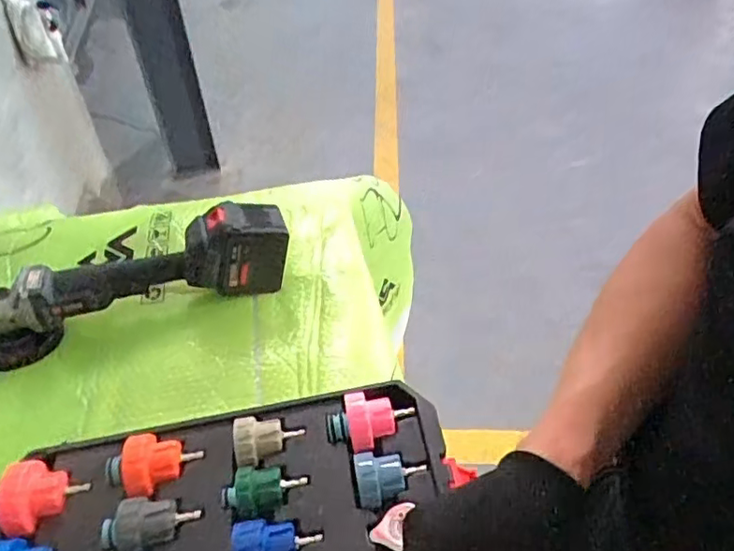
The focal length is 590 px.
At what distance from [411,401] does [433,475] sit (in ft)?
0.273

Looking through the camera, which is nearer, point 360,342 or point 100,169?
point 360,342

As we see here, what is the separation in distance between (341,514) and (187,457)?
0.168 m

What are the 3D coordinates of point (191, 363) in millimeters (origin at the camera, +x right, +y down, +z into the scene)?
(-216, 108, 744)

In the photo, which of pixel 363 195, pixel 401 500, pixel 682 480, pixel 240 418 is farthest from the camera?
pixel 363 195

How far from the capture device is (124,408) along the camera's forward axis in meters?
0.708

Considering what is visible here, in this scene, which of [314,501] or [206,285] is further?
[206,285]

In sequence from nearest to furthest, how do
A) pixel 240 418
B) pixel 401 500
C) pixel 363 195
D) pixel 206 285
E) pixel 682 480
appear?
pixel 682 480 → pixel 401 500 → pixel 240 418 → pixel 206 285 → pixel 363 195

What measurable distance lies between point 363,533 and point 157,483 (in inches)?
8.08

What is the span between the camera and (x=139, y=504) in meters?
0.547

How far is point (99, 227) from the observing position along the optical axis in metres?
0.962

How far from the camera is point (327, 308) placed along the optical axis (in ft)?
2.679

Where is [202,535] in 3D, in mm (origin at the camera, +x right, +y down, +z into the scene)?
(-149, 237, 549)

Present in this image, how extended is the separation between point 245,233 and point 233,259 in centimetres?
4.1

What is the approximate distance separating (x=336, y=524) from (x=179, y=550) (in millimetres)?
141

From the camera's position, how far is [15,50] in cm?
165.4

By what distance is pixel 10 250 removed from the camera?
0.913m

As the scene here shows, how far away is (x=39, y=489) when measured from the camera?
0.570 metres

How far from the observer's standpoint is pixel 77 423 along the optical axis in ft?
2.292

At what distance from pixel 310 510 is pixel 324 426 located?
0.280 feet

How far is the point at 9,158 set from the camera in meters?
1.549

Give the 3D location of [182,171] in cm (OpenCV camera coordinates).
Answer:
(-76.2, -42.8, 249.4)

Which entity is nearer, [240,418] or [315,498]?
[315,498]
